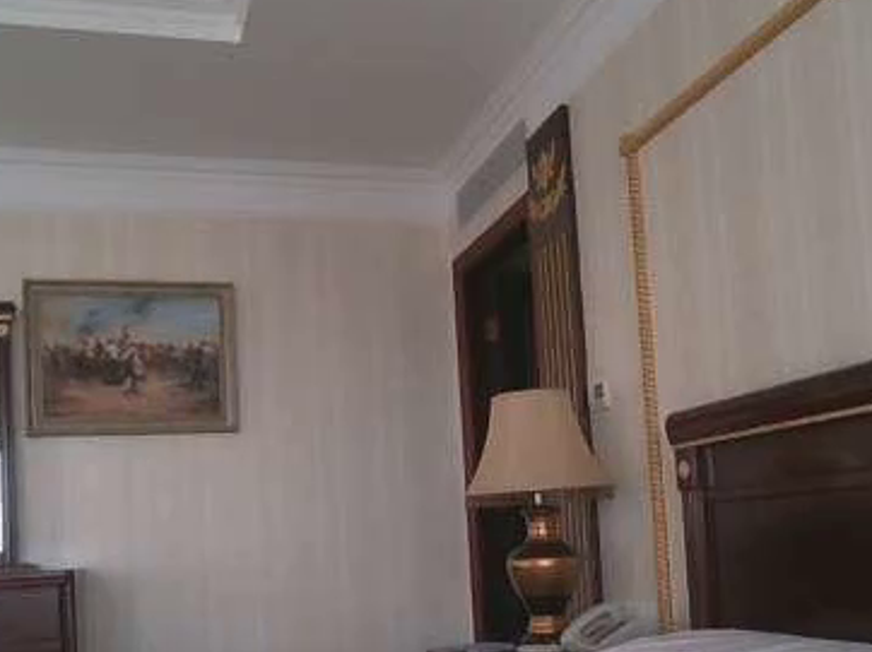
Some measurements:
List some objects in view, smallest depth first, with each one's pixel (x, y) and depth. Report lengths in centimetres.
- gold table lamp: [535, 448]; 262.2 cm
- framed painting: [102, 357]; 365.6 cm

